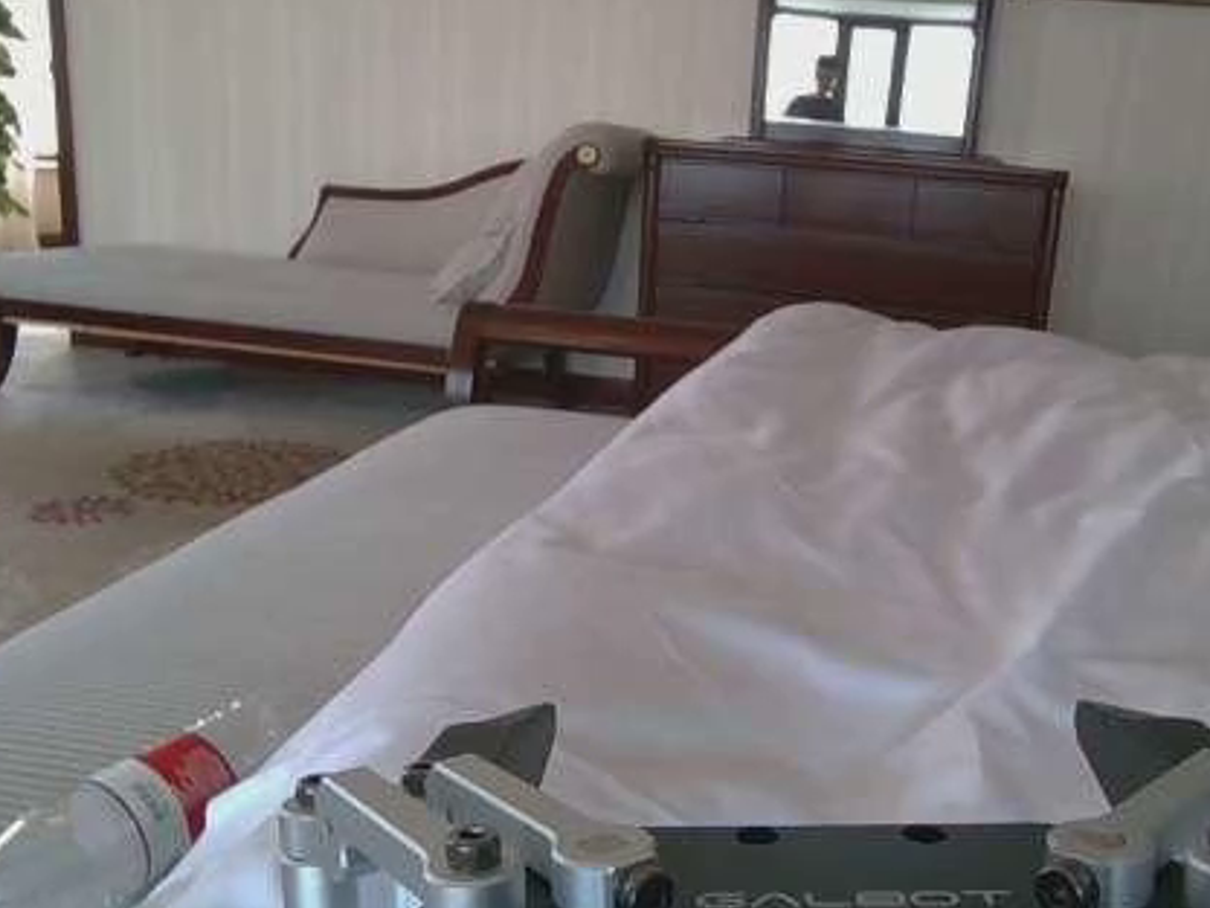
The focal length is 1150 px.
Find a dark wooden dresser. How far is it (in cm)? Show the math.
Position in the image: (755, 224)
Edge pixels: (646, 230), (1055, 242)
Size in the image = sqrt((1055 - 646)^2 + (242 - 230)^2) = 409 px
True size ≈ 112.5 cm
Depth = focal length * true size / size in the image = 1150 * 112.5 / 409 = 316.3 cm
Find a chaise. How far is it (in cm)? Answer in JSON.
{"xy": [367, 291], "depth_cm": 322.4}
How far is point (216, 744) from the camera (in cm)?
64.4
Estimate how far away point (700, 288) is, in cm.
324.1
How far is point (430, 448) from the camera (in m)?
1.506
